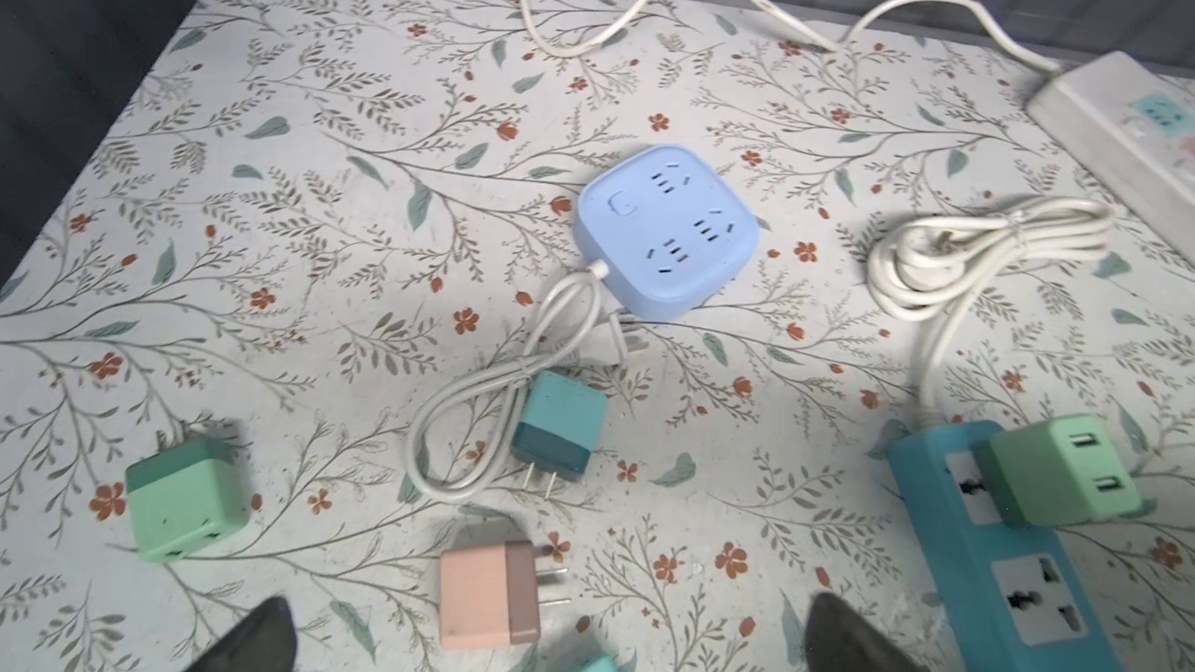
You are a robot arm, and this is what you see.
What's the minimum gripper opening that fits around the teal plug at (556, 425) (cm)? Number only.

4.3

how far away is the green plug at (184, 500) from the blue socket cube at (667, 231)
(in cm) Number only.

29.3

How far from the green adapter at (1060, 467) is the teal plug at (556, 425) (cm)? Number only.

22.7

